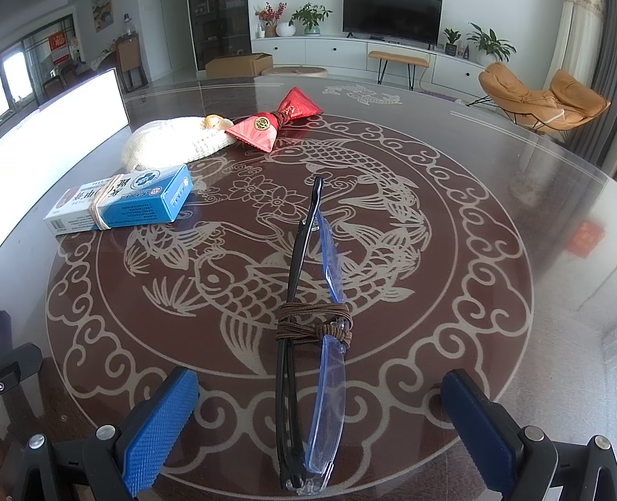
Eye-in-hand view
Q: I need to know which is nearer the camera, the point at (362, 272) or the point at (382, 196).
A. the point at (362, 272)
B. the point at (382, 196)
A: A
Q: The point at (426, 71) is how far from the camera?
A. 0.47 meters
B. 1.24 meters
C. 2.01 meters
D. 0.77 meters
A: C
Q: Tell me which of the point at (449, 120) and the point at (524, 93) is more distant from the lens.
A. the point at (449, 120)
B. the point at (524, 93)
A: B
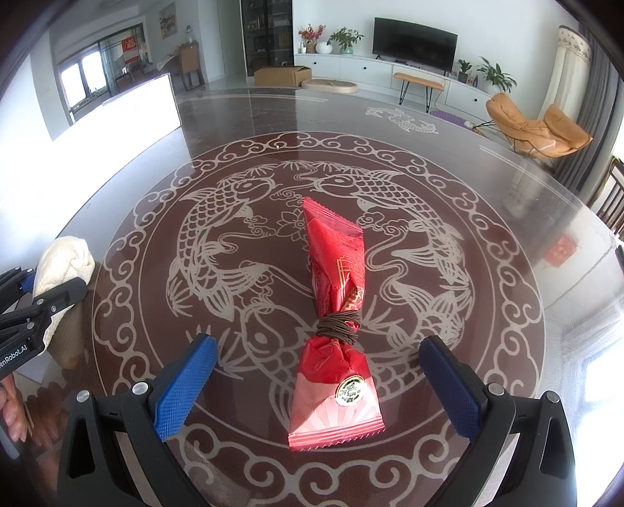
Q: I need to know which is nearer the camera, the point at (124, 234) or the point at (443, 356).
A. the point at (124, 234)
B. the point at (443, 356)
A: B
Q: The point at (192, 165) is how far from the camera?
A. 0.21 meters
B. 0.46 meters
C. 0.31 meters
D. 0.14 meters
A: A
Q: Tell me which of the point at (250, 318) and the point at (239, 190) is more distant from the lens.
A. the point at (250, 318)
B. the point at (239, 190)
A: B
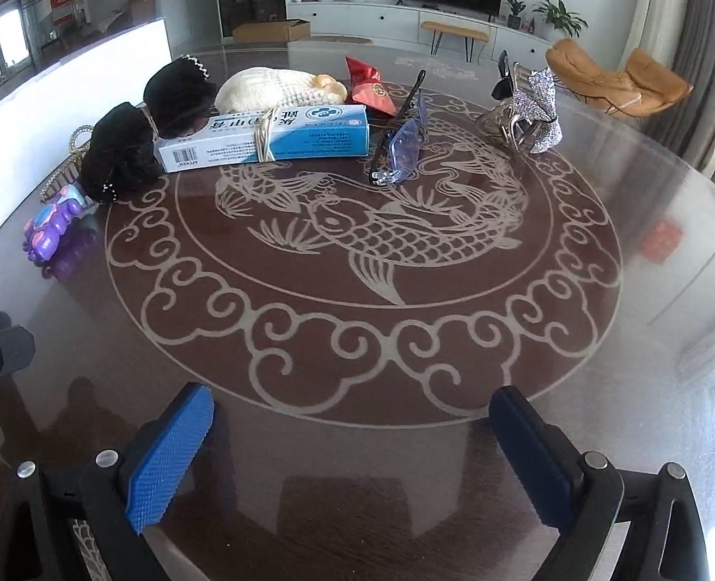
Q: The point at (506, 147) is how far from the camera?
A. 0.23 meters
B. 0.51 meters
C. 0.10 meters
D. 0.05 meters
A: A
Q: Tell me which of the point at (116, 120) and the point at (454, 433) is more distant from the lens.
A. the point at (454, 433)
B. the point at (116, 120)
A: B
